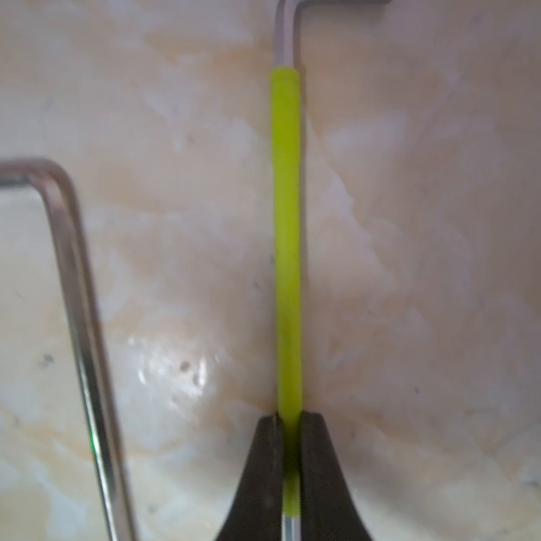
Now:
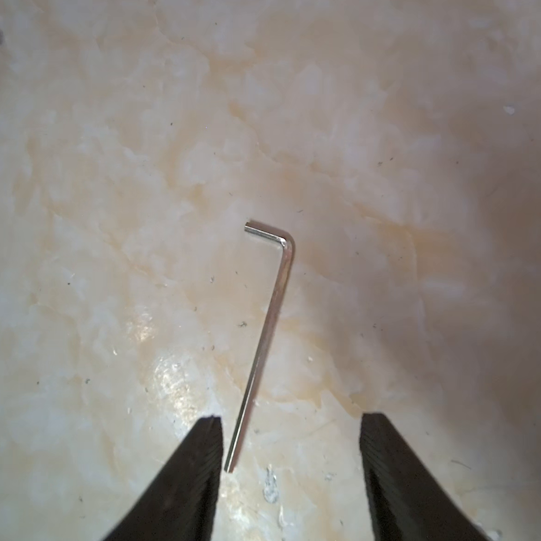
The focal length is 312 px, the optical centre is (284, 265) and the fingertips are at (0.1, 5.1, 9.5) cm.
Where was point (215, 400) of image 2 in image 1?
[63, 496]
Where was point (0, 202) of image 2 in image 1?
out of view
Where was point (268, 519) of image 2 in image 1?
out of view
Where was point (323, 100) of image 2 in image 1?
out of view
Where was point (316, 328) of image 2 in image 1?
[173, 310]
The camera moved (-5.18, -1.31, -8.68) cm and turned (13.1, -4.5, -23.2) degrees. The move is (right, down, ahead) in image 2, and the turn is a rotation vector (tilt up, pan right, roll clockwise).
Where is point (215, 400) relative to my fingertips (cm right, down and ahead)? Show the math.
Same point in image 1: (63, 496)
Lens distortion: small
With the camera's turn undone = (63, 496) rotated by (-13.1, 4.5, 23.2) degrees = (-31, 481)
Disparity in x = -31 − 215 = -246 px
Pixels from centre = -31 − 284 = -315 px
Depth = (focal length × move right − pixels from centre × move ahead) ÷ disparity = (312 × (-5.18) − (-315) × (-8.68)) ÷ (-246) = (-1616.16 − 2734.2) ÷ (-246) = -4350.36 ÷ (-246) = 17.7 cm
Right of the camera ≈ -3.9 cm
Down from the camera ≈ 7.1 cm
Offset = (right, down, depth) − fingertips = (-3.9, 7.1, 17.7) − (0.1, 5.1, 9.5) = (-4.0, 2.0, 8.2) cm
Between the fingers? no
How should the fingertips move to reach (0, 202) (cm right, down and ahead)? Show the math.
Same point in image 1: out of view, so can't triangulate
Estimated depth ≈ 20.5 cm
Right of the camera ≈ -18.8 cm
Down from the camera ≈ -3.9 cm
Offset = (right, down, depth) − fingertips = (-18.8, -3.9, 20.5) − (0.1, 5.1, 9.5) = (-18.9, -9.0, 11.0) cm
Between the fingers? no
